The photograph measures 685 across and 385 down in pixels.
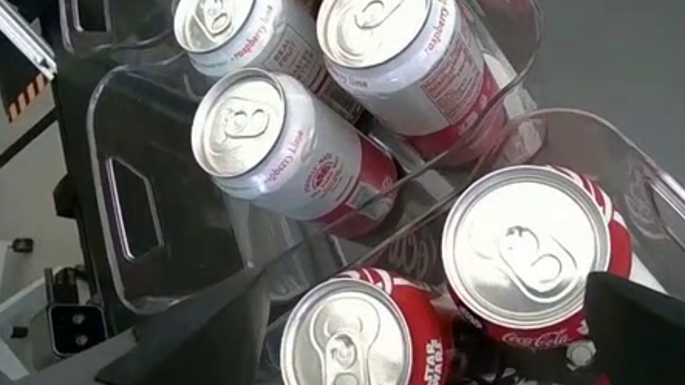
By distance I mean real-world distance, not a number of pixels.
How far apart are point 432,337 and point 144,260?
0.193m

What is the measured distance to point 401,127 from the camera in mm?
254

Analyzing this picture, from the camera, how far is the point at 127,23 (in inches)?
18.24

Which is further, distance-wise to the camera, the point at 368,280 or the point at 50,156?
the point at 50,156

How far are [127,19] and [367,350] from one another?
408 millimetres

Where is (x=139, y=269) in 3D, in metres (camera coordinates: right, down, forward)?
(-0.114, 0.044, 0.294)

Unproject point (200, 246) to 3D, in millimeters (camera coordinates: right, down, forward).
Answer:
(-97, 37, 353)

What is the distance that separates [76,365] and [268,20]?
0.727ft

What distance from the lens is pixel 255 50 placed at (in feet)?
0.847

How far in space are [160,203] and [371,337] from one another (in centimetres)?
21.5

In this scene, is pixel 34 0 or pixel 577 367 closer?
pixel 577 367

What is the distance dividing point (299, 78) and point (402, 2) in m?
0.089

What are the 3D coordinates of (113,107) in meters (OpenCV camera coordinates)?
(-0.149, -0.056, 0.342)

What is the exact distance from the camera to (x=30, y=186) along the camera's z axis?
2072 millimetres

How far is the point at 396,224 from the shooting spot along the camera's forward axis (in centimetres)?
31.9

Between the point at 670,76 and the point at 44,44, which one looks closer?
the point at 670,76

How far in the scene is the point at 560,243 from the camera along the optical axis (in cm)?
15.4

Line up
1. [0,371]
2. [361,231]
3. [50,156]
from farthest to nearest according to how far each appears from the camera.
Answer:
[50,156]
[0,371]
[361,231]

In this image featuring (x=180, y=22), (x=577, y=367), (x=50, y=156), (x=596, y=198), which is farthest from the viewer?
(x=50, y=156)

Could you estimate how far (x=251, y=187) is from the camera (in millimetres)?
234

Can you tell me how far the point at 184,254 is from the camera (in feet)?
1.091

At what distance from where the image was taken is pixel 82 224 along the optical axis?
48.3cm

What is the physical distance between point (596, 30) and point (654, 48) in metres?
0.036
